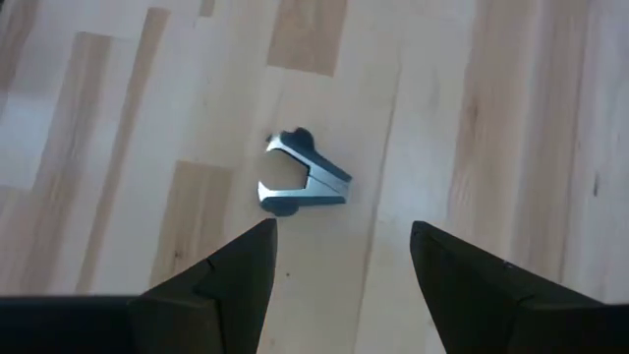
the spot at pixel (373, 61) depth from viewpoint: 21.5 cm.
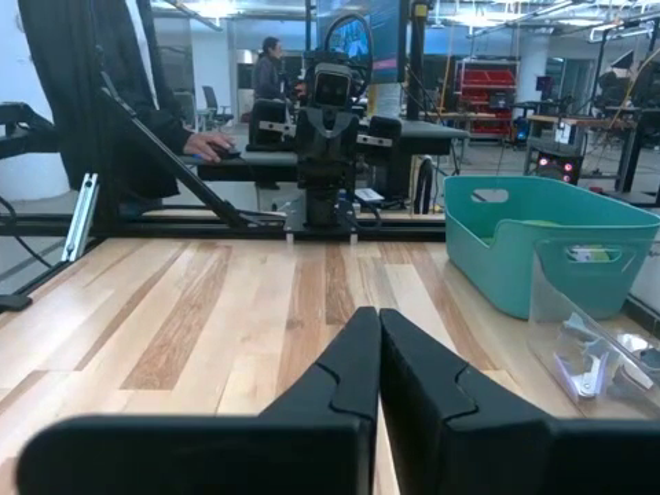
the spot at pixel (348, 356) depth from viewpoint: 7.7 cm.
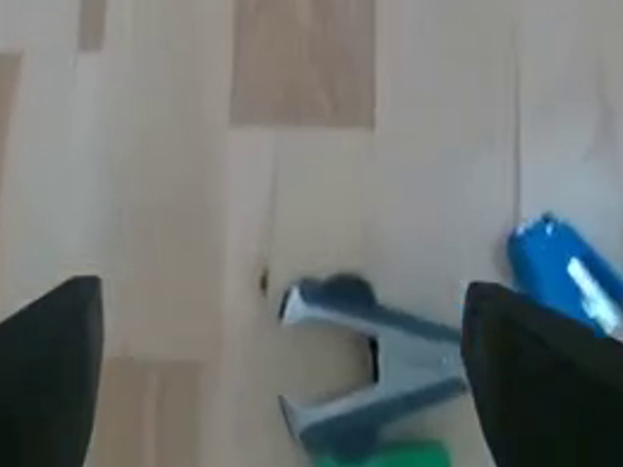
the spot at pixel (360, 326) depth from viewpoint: 22.2 cm.
